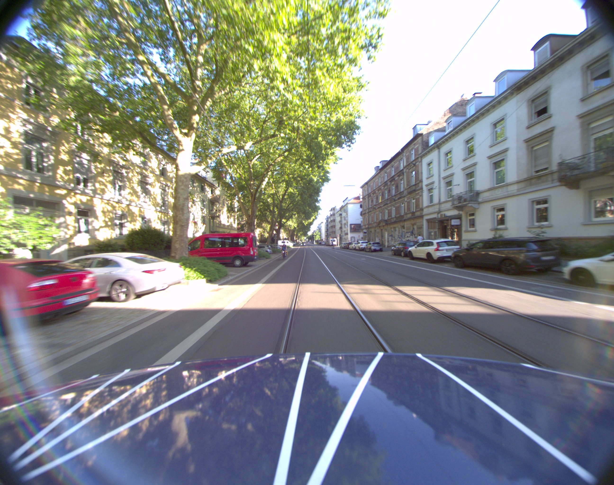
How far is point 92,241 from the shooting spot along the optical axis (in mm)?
16787

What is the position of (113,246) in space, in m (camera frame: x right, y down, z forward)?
(-14.15, 0.12, 15.68)

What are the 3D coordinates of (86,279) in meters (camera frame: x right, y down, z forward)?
(-5.33, 0.83, 5.18)

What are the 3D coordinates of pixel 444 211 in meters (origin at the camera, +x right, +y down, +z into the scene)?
(15.08, -3.72, 23.82)

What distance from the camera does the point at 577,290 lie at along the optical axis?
7243mm

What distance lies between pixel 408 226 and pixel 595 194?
783 inches

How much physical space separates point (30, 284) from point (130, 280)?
6.77ft

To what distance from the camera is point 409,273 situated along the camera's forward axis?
10309 mm

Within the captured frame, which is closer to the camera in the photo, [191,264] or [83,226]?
[191,264]

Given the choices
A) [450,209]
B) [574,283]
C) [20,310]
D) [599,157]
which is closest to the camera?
[20,310]

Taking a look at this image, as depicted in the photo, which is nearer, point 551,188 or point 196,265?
point 196,265

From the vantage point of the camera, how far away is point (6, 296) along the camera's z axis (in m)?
3.93

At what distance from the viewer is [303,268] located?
13.6 meters

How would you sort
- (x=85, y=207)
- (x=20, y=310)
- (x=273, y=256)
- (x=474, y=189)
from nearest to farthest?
(x=20, y=310) < (x=85, y=207) < (x=474, y=189) < (x=273, y=256)

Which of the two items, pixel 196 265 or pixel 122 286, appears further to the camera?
pixel 196 265

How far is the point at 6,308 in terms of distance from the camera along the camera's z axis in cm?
388

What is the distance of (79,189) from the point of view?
16.1 meters

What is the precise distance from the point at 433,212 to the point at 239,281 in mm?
24339

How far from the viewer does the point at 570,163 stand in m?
12.5

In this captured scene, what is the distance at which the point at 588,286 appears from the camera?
705 centimetres

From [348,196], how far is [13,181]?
236 feet

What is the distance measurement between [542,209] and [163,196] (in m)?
35.8

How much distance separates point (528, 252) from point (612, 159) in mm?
7000
